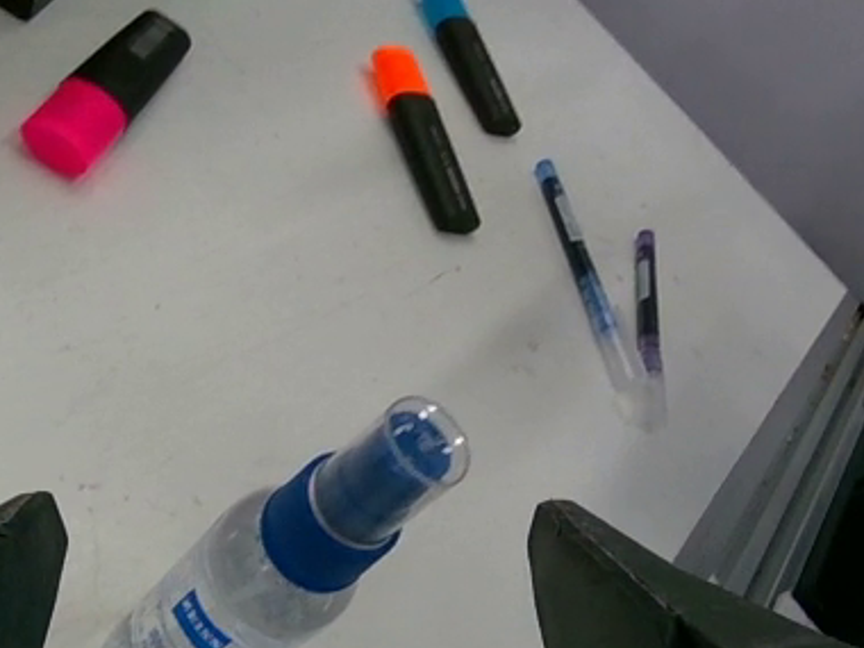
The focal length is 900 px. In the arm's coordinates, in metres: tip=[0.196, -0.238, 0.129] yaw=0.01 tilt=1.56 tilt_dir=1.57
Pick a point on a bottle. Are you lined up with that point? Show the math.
Bottle: pixel (273, 574)
Where the gripper would land if lowered vertically: (205, 606)
Gap right in the image ≈ 0.007 m
Gap up in the image ≈ 0.001 m
Image right, in the arm's axes = (cos(yaw), sin(yaw)) = (cos(0.01), sin(0.01)) = (1.000, 0.010)
Image up, in the arm's axes = (-sin(yaw), cos(yaw)) = (-0.010, 1.000)
Move = gap right · image right + gap up · image up = 0.007 · (1.000, 0.010) + 0.001 · (-0.010, 1.000) = (0.007, 0.001) m
Goal = tip + move = (0.196, -0.238) + (0.007, 0.001) = (0.203, -0.237) m
Distance to move = √(0.007² + 0.001²) = 0.007 m
Lined up (within 0.02 m)? 0.007 < 0.02, so yes
